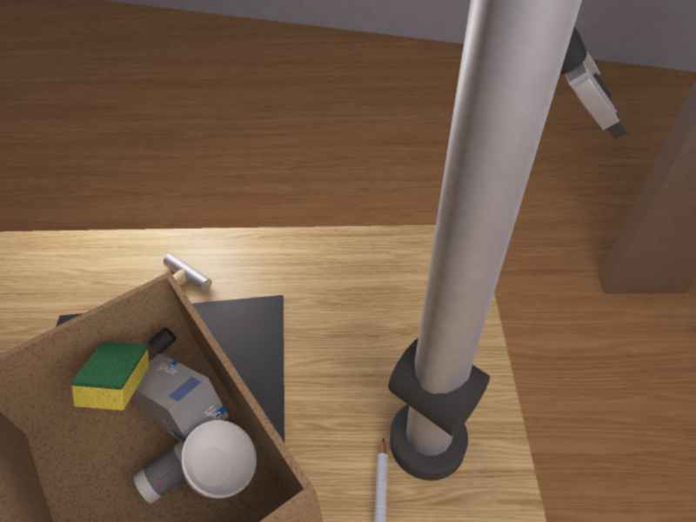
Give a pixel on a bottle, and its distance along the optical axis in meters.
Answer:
(161, 474), 0.692 meters

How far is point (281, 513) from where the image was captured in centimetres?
54.8

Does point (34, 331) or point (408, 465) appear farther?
point (34, 331)

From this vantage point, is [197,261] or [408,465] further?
[197,261]

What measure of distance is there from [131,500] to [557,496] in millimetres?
1066

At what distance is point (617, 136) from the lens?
2.157ft

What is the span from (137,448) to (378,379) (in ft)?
1.249

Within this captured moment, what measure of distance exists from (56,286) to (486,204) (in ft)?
2.975

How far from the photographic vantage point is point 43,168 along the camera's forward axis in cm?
234.5

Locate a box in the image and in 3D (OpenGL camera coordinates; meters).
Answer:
(177,398), at (-0.223, -0.180, -0.682)

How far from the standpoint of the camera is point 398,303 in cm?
94.7

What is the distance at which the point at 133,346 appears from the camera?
0.737 m

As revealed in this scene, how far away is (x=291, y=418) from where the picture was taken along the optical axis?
0.803 m

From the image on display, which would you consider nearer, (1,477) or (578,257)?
(1,477)

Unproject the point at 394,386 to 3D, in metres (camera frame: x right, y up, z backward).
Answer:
(0.056, -0.152, -0.630)

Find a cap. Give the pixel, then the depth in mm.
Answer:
(162, 340), 768 mm

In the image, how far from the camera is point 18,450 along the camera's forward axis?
729mm

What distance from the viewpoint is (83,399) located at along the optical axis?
2.177 feet

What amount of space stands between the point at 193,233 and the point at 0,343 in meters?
0.393

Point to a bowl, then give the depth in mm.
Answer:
(218, 459), 711 mm

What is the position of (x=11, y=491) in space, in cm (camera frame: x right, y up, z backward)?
(-40.9, -28.0, -63.2)
